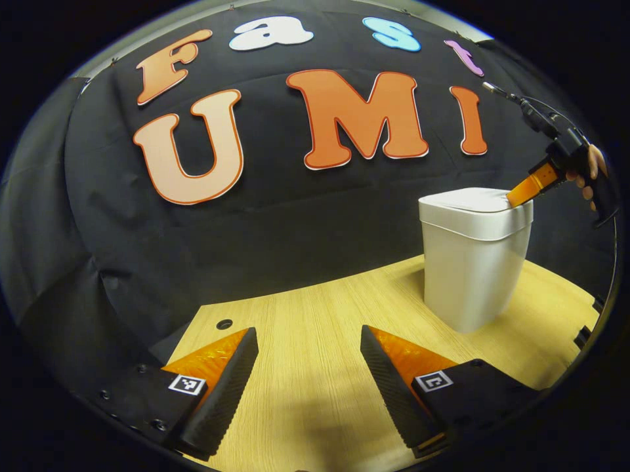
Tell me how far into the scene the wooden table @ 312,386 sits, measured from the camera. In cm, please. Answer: 13.9 cm.
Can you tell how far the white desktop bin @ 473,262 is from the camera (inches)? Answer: 4.8 in.
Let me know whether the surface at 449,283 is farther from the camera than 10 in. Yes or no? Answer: No.
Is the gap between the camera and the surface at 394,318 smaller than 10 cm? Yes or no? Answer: No.
